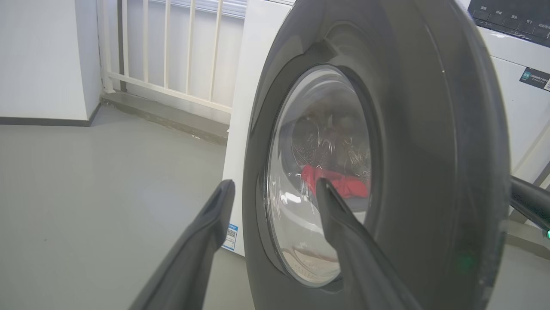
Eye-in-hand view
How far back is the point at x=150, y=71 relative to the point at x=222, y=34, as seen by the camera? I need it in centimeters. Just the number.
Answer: 20.8
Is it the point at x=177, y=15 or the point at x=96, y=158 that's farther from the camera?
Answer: point at x=177, y=15
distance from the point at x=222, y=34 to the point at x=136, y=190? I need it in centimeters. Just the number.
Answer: 108.3
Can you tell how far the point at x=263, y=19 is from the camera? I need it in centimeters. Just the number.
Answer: 41.7
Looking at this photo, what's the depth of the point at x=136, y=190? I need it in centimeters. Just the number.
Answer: 90.6
